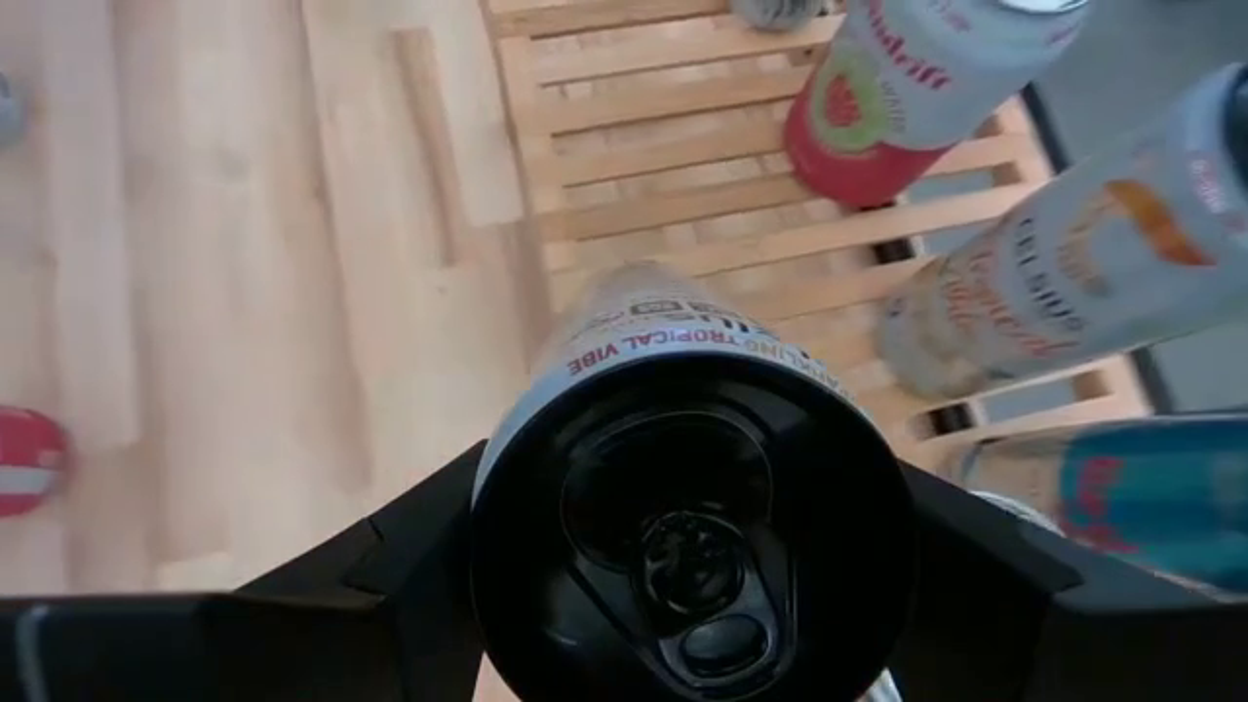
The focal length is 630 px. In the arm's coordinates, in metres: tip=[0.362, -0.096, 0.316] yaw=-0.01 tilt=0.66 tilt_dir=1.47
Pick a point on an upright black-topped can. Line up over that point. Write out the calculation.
Upright black-topped can: at (687, 511)
Going straight down, the gripper lands at: (679, 462)
Gap right in the image ~ -0.004 m
Gap up in the image ~ -0.010 m
Image right, in the arm's axes = (cos(yaw), sin(yaw)) = (cos(-0.01), sin(-0.01)) = (1.000, -0.010)
Image up, in the arm's axes = (-sin(yaw), cos(yaw)) = (0.010, 1.000)
Move = gap right * image right + gap up * image up = -0.004 * (1.000, -0.010) + (-0.010) * (0.010, 1.000) = (-0.004, -0.010) m
Target = tip + move = (0.362, -0.096) + (-0.004, -0.010) = (0.358, -0.106) m
Length of the move = sqrt((-0.004)**2 + (-0.010)**2) = 0.011 m
Lined up before moving (within 0.02 m)? 0.011 < 0.02, so yes
